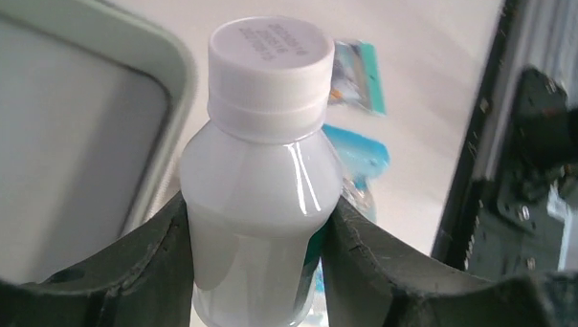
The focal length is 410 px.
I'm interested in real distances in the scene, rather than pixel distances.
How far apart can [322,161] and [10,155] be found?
10.51 inches

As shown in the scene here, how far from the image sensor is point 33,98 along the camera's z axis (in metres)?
0.290

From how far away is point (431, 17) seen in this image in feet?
1.552

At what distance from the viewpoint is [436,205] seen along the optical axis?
1.398 feet

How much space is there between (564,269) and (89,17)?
0.529 meters

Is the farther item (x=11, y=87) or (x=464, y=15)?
(x=464, y=15)

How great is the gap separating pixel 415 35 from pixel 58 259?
1.334 ft

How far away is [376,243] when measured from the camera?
0.309ft

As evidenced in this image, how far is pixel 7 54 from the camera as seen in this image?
286mm

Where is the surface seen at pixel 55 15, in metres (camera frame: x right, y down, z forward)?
(-0.163, -0.103, 0.273)

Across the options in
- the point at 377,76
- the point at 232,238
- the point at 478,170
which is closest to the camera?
the point at 232,238

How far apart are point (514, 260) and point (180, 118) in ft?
1.250

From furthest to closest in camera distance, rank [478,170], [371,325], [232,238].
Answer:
[478,170] → [232,238] → [371,325]

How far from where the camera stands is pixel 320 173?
0.105 meters

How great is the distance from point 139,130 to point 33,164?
78 millimetres

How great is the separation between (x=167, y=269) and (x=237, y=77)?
45 mm

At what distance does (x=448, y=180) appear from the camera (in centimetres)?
43.8

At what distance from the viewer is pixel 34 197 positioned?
280 mm

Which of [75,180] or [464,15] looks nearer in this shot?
[75,180]

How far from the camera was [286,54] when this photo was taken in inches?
3.45

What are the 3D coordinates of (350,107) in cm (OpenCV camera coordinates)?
(5.9, -5.5, 40.4)

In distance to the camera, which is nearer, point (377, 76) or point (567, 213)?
point (377, 76)

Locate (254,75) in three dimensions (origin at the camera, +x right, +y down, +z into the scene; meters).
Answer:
(-0.007, -0.018, 0.083)
